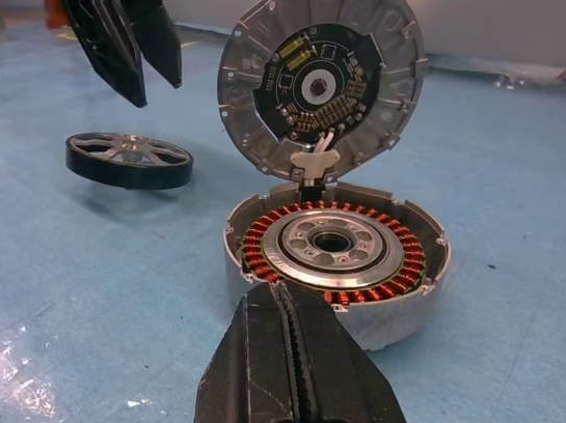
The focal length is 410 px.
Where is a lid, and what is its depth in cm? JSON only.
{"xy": [320, 77], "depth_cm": 19.1}
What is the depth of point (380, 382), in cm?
6.9
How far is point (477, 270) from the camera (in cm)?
20.6
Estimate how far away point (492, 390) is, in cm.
15.0
